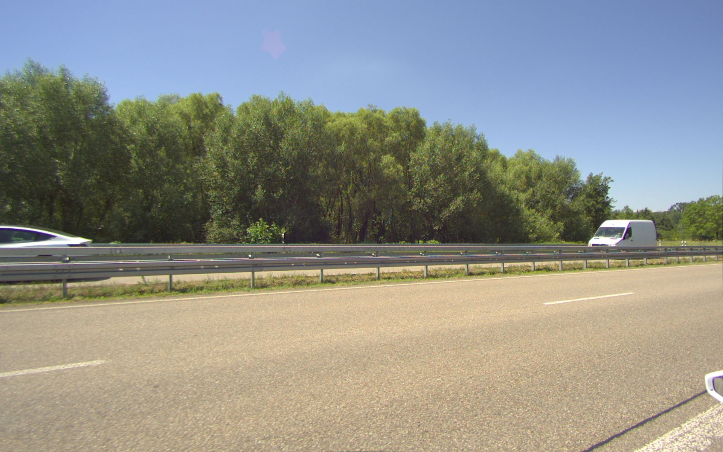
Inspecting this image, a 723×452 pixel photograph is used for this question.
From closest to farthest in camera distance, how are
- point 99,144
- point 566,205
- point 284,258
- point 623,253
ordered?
point 284,258 < point 623,253 < point 99,144 < point 566,205

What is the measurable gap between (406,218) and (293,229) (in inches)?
560

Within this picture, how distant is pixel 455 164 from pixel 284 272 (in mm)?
28434

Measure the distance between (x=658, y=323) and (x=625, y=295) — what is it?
3.27 meters

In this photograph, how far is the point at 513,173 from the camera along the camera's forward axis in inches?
2061

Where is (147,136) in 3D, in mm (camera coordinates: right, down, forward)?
(-14958, -6085, 25507)

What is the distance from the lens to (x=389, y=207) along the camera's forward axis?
115ft

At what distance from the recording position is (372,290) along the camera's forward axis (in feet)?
29.2

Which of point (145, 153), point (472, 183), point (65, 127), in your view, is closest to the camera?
point (65, 127)

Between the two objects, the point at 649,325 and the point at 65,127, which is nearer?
the point at 649,325

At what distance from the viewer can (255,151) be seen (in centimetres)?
2868

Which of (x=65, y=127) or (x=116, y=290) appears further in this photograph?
(x=65, y=127)

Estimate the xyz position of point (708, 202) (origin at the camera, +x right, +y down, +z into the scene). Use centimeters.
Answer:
(6492, -477, 7002)

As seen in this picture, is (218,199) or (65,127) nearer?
(65,127)

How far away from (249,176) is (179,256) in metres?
20.0

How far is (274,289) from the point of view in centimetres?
888

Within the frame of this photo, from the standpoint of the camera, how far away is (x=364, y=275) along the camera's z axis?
11906mm

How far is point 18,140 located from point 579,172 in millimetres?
56927

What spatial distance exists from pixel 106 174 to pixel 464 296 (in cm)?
2496

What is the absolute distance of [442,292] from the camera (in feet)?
29.6

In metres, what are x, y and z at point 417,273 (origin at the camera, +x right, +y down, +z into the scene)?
(1.88, 1.50, 13.05)

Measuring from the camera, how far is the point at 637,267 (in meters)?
16.7

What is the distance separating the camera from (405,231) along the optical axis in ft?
124
